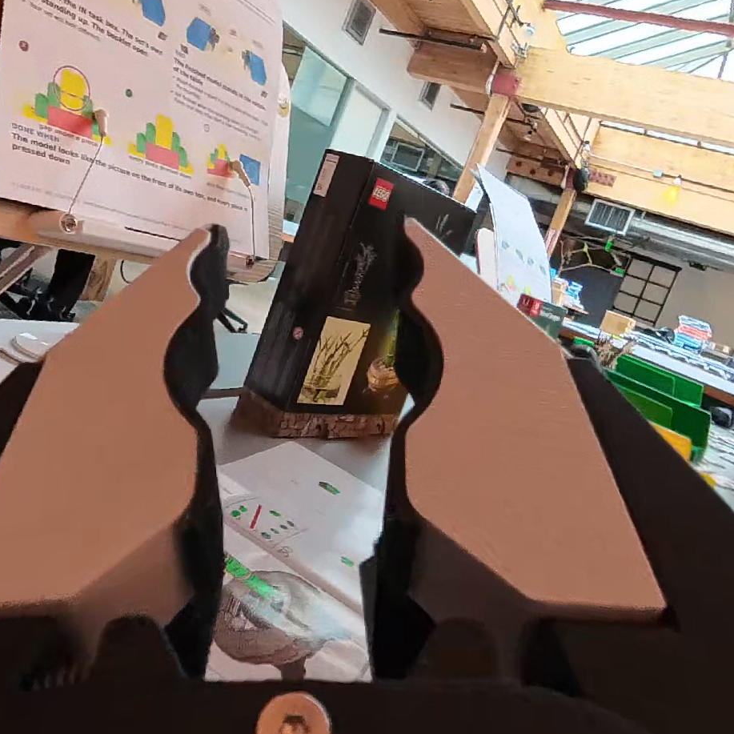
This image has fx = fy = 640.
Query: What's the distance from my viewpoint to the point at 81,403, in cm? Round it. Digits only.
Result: 8
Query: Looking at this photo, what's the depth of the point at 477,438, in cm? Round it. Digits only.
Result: 8
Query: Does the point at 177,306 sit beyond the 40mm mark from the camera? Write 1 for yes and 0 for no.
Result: 1
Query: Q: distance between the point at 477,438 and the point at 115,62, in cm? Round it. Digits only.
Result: 46
